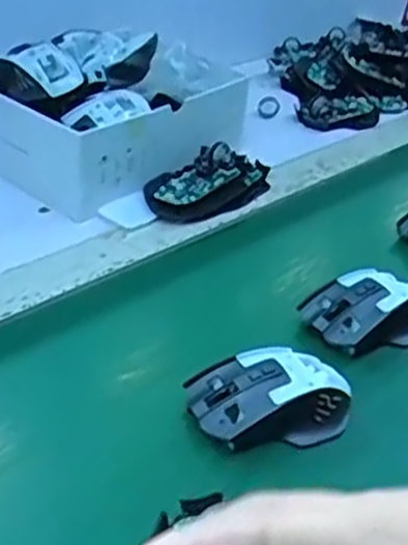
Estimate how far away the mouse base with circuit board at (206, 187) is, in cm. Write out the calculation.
Opposite edges: (164, 220), (258, 160)
True span: about 10.9 cm
Apparent span = sqrt((258 - 164)^2 + (220 - 160)^2) = 112 px
Focal length: about 750 px
Distance from the camera = focal length * true span / apparent span = 750 * 10.9 / 112 = 73.0 cm
